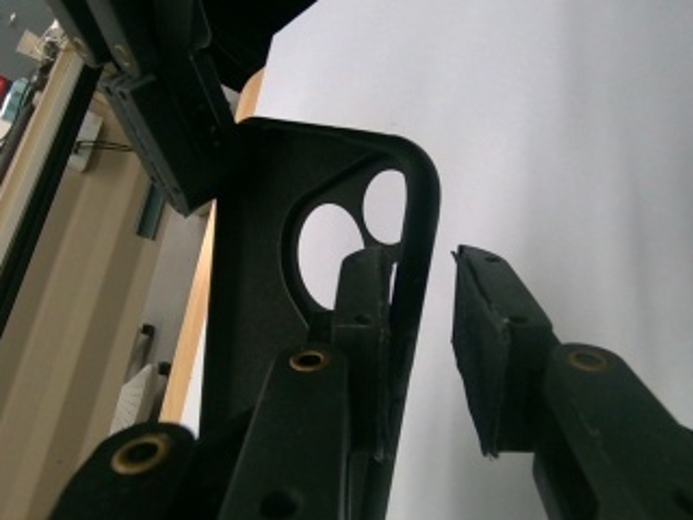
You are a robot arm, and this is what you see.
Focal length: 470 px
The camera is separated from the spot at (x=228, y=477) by 0.063 metres.
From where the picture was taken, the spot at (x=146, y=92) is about 0.118 metres away.
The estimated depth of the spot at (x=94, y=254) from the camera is 1.386 metres.
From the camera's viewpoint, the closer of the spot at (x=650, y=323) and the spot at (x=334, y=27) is the spot at (x=650, y=323).
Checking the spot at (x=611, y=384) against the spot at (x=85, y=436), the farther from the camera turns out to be the spot at (x=85, y=436).
